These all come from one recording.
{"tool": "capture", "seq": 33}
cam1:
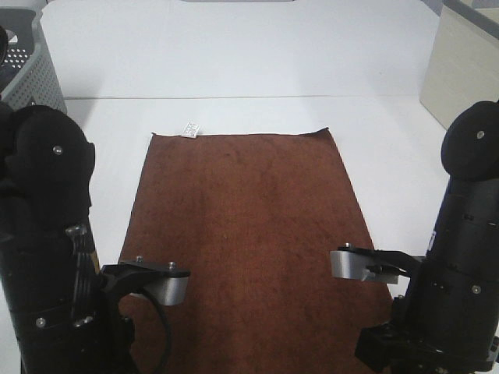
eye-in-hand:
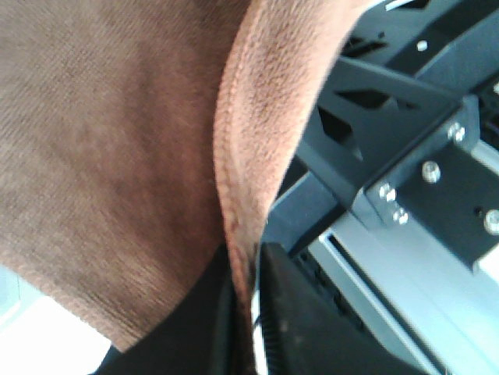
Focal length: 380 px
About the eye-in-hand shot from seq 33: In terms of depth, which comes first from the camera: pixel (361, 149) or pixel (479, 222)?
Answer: pixel (479, 222)
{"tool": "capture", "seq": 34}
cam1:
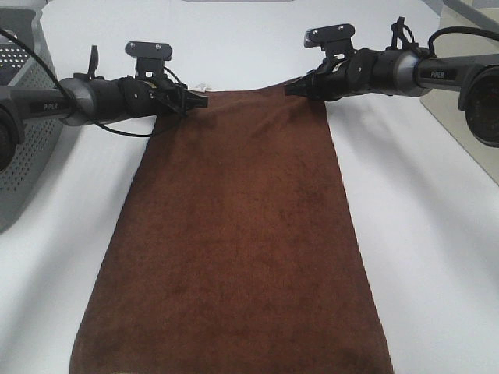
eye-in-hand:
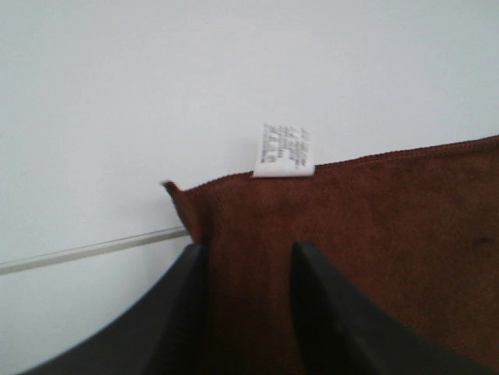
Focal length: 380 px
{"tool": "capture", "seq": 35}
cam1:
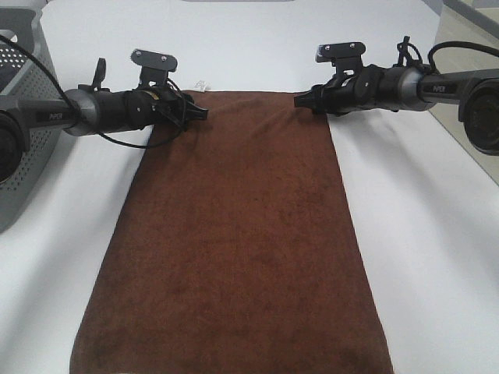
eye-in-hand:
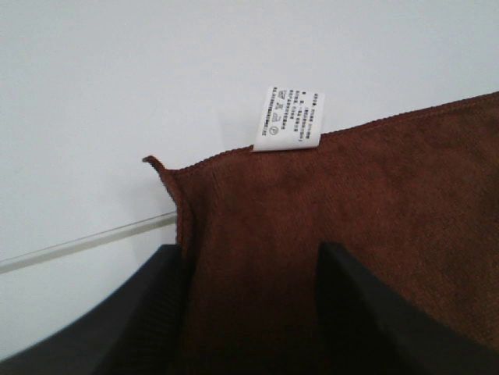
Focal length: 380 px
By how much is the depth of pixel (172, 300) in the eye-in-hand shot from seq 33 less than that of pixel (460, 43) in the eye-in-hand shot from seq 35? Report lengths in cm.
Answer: 9.3 cm
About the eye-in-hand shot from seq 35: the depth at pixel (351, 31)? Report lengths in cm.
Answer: 23.3 cm
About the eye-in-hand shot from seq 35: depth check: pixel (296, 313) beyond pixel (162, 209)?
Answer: no
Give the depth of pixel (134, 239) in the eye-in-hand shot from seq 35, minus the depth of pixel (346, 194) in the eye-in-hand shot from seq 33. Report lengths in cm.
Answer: -7.0 cm
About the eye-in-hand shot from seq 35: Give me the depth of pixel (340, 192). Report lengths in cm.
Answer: 16.0 cm
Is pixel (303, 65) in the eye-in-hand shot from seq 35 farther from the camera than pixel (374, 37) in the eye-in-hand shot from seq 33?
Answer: no
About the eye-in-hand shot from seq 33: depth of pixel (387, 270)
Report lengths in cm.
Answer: 30.9 cm
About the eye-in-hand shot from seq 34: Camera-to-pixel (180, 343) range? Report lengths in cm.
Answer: 7.9 cm
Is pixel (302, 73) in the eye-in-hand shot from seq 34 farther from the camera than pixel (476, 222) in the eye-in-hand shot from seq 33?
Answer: yes
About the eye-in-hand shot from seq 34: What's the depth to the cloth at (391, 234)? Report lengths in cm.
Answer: 17.3 cm
